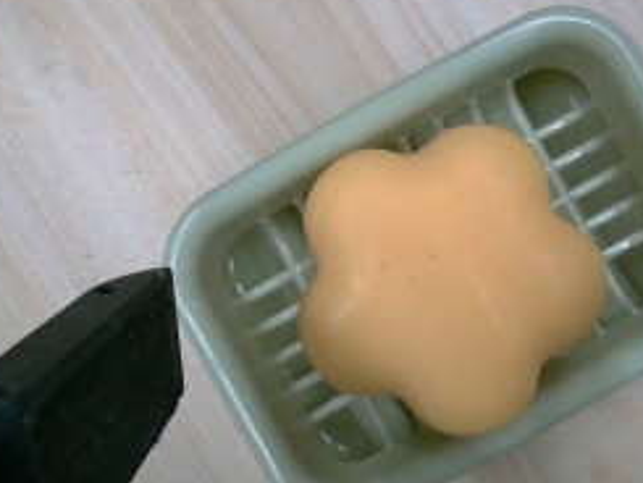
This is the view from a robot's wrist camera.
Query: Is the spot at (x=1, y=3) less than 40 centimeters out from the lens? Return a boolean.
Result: True
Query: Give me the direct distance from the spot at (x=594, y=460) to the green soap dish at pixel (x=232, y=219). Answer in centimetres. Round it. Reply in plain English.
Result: 12 centimeters
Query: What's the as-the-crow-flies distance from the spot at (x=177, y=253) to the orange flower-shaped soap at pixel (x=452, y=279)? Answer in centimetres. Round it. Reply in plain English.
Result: Roughly 6 centimeters in a straight line.
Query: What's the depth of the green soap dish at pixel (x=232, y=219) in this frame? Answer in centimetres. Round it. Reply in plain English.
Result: Estimated at 14 centimeters.
